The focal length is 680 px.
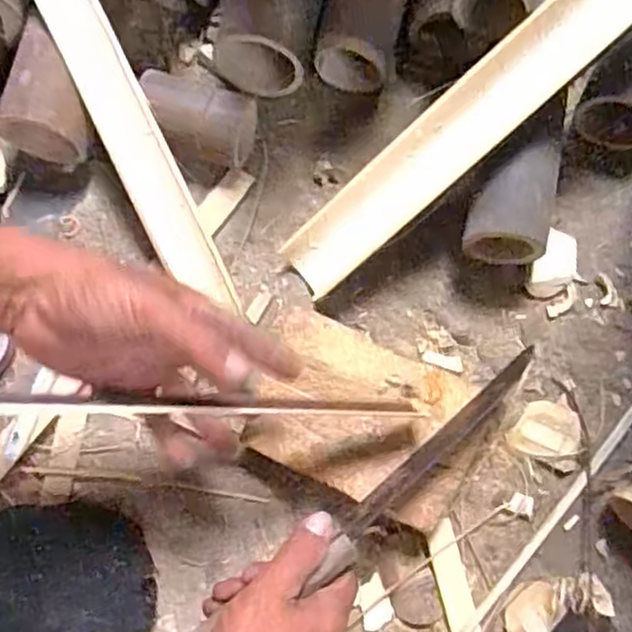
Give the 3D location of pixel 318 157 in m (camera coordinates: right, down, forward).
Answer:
(0.002, -0.135, 0.598)

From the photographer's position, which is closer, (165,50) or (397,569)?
(397,569)

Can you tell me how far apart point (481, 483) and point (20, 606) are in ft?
1.16

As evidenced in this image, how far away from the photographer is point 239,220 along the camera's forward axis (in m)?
0.58

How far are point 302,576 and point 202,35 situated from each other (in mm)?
469

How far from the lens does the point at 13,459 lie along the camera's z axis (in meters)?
0.52

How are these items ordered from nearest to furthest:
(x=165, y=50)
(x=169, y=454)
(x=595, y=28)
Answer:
(x=595, y=28)
(x=169, y=454)
(x=165, y=50)

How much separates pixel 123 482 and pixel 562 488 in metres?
0.34

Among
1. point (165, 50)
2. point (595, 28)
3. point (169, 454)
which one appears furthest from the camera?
point (165, 50)

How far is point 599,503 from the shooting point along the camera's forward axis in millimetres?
509

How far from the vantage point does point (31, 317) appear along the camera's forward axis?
0.37 meters

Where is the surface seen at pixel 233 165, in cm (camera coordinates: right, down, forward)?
(-6.9, -12.6, 58.5)

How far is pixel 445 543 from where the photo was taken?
508mm

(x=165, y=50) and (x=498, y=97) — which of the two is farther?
(x=165, y=50)

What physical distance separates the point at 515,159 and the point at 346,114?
6.34 inches

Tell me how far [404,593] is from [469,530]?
0.07 m

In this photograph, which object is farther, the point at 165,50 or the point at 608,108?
the point at 165,50

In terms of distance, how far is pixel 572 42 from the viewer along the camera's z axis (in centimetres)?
48.7

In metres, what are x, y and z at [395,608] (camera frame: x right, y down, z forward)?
(0.059, 0.219, 0.499)

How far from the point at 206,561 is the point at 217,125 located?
0.34 m

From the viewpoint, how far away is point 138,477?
52.8cm

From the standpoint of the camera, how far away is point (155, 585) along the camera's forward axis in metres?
0.49

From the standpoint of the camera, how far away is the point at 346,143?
59.9 cm
